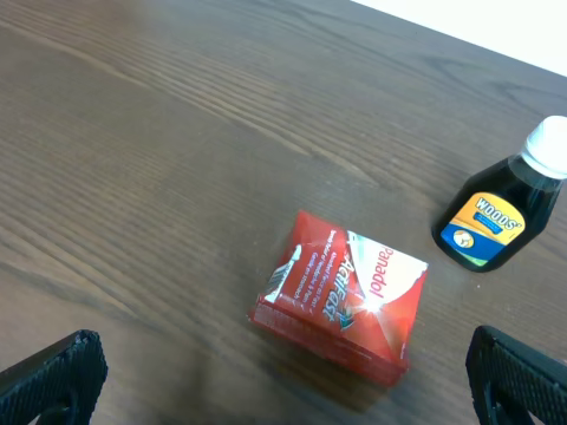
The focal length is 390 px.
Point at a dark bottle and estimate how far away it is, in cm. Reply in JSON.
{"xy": [495, 216], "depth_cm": 23.4}
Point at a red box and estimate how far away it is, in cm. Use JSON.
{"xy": [338, 299], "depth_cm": 20.3}
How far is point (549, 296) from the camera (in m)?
0.270
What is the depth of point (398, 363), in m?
0.192
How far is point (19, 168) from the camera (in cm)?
26.7
